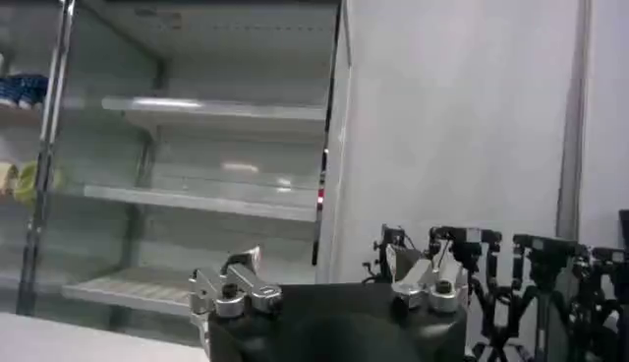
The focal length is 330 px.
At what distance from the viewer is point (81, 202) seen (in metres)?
1.234

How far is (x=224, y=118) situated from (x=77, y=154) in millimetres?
557

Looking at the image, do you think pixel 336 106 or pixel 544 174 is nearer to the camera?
pixel 336 106

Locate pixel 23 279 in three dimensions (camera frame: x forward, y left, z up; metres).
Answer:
(1.084, 0.993, -0.310)

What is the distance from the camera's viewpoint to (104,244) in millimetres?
1374

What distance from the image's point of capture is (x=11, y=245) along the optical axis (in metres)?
1.634

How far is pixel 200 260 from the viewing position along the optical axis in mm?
1504

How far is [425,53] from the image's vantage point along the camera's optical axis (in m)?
1.618

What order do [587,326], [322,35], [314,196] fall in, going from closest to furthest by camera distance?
[587,326] < [322,35] < [314,196]

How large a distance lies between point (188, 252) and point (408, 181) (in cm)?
109.7

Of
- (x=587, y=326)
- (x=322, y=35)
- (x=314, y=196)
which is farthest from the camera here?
(x=314, y=196)

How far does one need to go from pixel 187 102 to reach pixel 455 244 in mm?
1112

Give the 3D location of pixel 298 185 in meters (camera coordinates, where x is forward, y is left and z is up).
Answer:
(1.488, 0.091, 0.008)

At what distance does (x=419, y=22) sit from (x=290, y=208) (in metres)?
1.215

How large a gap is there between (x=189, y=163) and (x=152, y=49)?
0.551 metres

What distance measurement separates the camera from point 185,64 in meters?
1.617

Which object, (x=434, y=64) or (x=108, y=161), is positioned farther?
(x=434, y=64)

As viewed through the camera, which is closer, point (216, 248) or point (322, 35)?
point (322, 35)

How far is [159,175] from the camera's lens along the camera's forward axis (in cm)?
157.5

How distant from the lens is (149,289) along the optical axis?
48.78 inches

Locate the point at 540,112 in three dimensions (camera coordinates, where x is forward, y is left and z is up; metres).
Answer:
(1.538, -1.058, 0.355)

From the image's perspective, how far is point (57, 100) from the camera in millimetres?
1103

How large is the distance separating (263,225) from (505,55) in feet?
4.656
